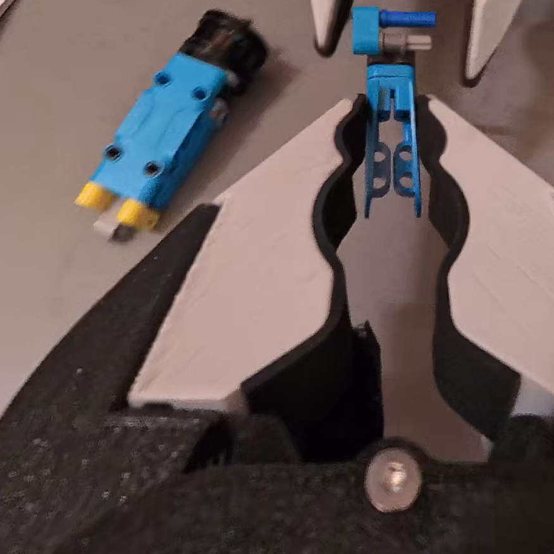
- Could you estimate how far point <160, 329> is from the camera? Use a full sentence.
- The z-distance from the camera to point <160, 329> is 8.1 centimetres.
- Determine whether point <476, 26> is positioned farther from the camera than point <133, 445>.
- Yes.
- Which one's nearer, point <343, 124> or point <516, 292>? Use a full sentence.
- Between point <343, 124> and point <516, 292>, the one that comes first in depth is point <516, 292>.
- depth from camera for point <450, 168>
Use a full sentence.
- Along the camera's viewing axis, point <450, 168> is 9.6 centimetres out.
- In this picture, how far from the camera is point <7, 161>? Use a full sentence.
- The distance between the lens and point <7, 161> is 22.2 centimetres.
